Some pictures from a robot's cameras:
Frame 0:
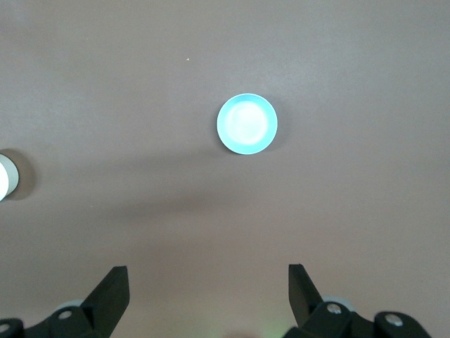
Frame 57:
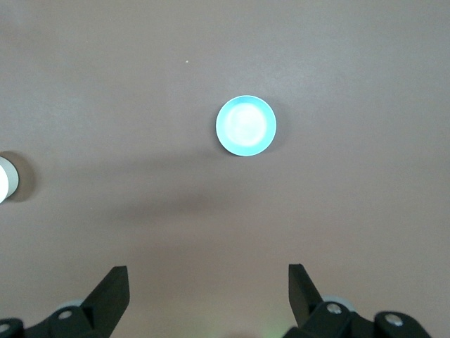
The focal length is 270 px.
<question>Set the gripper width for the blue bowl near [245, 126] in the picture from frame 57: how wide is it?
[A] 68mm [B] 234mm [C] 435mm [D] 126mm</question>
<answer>[D] 126mm</answer>
